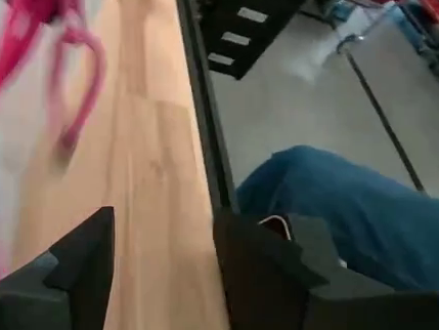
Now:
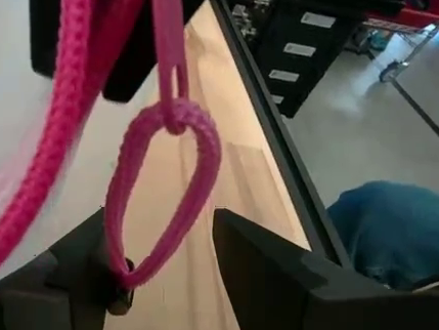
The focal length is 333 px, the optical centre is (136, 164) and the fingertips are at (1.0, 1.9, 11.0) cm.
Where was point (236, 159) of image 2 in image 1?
[163, 114]
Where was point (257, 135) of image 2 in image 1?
[185, 95]
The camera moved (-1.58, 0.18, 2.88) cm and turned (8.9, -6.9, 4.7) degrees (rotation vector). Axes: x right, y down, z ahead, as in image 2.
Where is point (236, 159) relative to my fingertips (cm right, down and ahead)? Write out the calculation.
Same point in image 1: (163, 114)
Lens distortion: small
With the camera's turn undone = (163, 114) rotated by (-8.9, 6.9, -4.7) degrees = (201, 162)
Disparity in x = 201 - 236 = -35 px
Pixels from centre = 201 - 136 = 65 px
Depth = (focal length * move right - pixels from centre * move ahead) / disparity = (333 * (-1.58) - 65 * 2.88) / (-35) = (-526.14 - 187.2) / (-35) = -713.34 / (-35) = 20.4 cm
Right of the camera = (x - centre x) * depth / focal length = (236 - 136) * 20.4 / 333 = 6.1 cm
Down from the camera = (y - centre y) * depth / focal length = (159 - 164) * 20.4 / 333 = -0.3 cm
From the fingertips = (right, down, depth) - fingertips = (6.1, -0.3, 20.4) - (1.0, 1.9, 11.0) = (5.1, -2.2, 9.4) cm
Between the fingers? no
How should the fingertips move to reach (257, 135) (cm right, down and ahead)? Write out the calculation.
Same point in image 1: (185, 95)
Lens distortion: small
With the camera's turn undone = (185, 95) rotated by (-8.9, 6.9, -4.7) degrees = (222, 141)
Disparity in x = 222 - 257 = -35 px
Pixels from centre = 222 - 136 = 86 px
Depth = (focal length * move right - pixels from centre * move ahead) / disparity = (333 * (-1.58) - 86 * 2.88) / (-35) = (-526.14 - 247.68) / (-35) = -773.82 / (-35) = 22.1 cm
Right of the camera = (x - centre x) * depth / focal length = (257 - 136) * 22.1 / 333 = 8.0 cm
Down from the camera = (y - centre y) * depth / focal length = (135 - 164) * 22.1 / 333 = -1.9 cm
From the fingertips = (right, down, depth) - fingertips = (8.0, -1.9, 22.1) - (1.0, 1.9, 11.0) = (7.0, -3.8, 11.1) cm
Between the fingers? no
